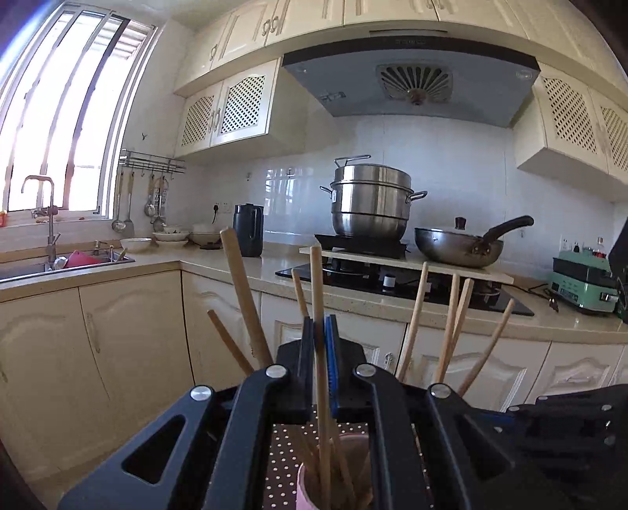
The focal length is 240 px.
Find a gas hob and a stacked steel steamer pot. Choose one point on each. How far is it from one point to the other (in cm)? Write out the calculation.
Gas hob: pixel (392, 281), depth ≈ 61.7 cm
Stacked steel steamer pot: pixel (371, 198), depth ≈ 70.8 cm
Difference in the image plane ≈ 24.7 cm
Depth difference = 70.8 - 61.7 = 9.1 cm
Distance = √(difference in the image plane² + depth difference²) = √(24.7² + 9.1²) = 26.3 cm
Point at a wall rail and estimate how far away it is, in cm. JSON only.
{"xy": [151, 161], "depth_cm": 107.3}
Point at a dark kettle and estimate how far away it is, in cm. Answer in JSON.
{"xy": [248, 230], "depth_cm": 100.5}
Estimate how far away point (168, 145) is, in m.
1.150
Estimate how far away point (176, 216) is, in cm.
131.8
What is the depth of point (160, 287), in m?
0.754
